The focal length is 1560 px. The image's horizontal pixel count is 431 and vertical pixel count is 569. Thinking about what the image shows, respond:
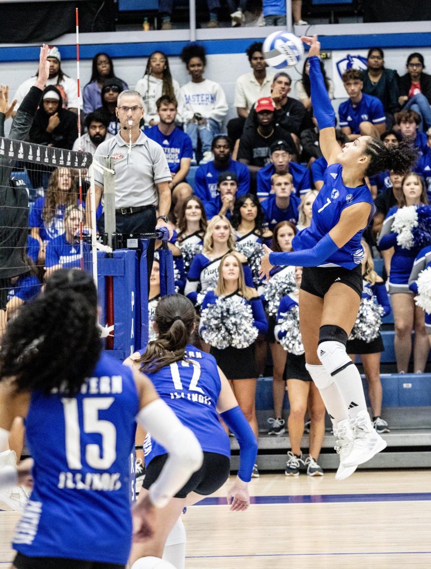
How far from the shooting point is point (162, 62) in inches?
897

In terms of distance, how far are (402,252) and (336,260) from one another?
23.9ft

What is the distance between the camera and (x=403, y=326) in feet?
56.1

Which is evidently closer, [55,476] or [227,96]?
[55,476]

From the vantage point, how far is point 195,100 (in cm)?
2334

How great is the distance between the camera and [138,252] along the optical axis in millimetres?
11539

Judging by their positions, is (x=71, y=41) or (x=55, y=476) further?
(x=71, y=41)

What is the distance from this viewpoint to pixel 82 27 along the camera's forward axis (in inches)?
1021

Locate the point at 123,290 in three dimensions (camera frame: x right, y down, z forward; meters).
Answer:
(-0.64, 0.04, 10.85)

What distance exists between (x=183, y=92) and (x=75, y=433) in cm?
1879

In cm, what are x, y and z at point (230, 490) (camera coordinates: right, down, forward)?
(8, 105, 789)

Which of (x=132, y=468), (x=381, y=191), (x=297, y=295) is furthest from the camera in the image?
(x=381, y=191)

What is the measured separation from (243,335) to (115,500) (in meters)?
10.7

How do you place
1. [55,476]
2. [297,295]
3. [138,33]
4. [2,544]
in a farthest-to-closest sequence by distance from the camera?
[138,33] > [297,295] > [2,544] > [55,476]

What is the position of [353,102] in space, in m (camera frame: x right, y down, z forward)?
(1.91, -2.51, 21.53)

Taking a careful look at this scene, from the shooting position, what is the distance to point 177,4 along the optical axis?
2673cm

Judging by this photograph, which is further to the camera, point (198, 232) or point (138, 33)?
point (138, 33)

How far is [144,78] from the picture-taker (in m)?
23.1

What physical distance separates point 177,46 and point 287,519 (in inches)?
551

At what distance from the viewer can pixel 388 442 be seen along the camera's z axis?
53.0 feet

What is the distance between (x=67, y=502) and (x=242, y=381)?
35.9 feet

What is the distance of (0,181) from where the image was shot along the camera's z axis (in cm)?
1147

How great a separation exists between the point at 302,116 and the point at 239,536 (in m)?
10.1
